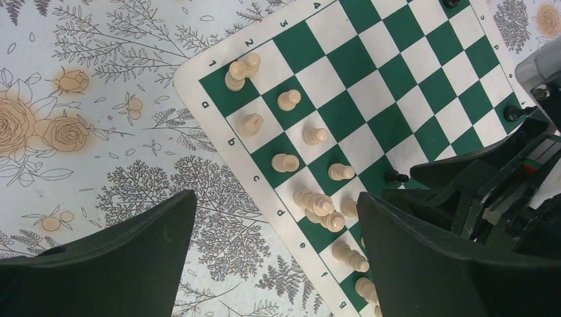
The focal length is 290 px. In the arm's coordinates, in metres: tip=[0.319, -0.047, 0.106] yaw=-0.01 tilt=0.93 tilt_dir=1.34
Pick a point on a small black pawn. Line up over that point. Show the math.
Small black pawn: at (394, 178)
Spot straight below the gripper: (247, 186)
Error right in the image ≈ 0.142 m
Error up in the image ≈ 0.005 m
Image right, in the arm's axes = (cos(yaw), sin(yaw)) = (cos(-0.01), sin(-0.01)) = (1.000, -0.010)
Image up, in the arm's axes = (-sin(yaw), cos(yaw)) = (0.010, 1.000)
Move = error right · image right + error up · image up = 0.142 · (1.000, -0.010) + 0.005 · (0.010, 1.000) = (0.142, 0.004) m
Target = tip + move = (0.319, -0.047) + (0.142, 0.004) = (0.461, -0.043) m
Length of the move = √(0.142² + 0.004²) = 0.142 m
Lined up before the move (within 0.02 m)? 0.142 ≥ 0.02, so no
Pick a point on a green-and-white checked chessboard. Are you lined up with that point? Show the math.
Green-and-white checked chessboard: at (396, 65)
Spot straight below the gripper: (247, 186)
Error right in the image ≈ 0.149 m
Error up in the image ≈ 0.118 m
Image right, in the arm's axes = (cos(yaw), sin(yaw)) = (cos(-0.01), sin(-0.01)) = (1.000, -0.010)
Image up, in the arm's axes = (-sin(yaw), cos(yaw)) = (0.010, 1.000)
Move = error right · image right + error up · image up = 0.149 · (1.000, -0.010) + 0.118 · (0.010, 1.000) = (0.150, 0.117) m
Target = tip + move = (0.319, -0.047) + (0.150, 0.117) = (0.469, 0.070) m
Length of the move = √(0.150² + 0.117²) = 0.190 m
Lined up (within 0.02 m)? 0.190 ≥ 0.02, so no
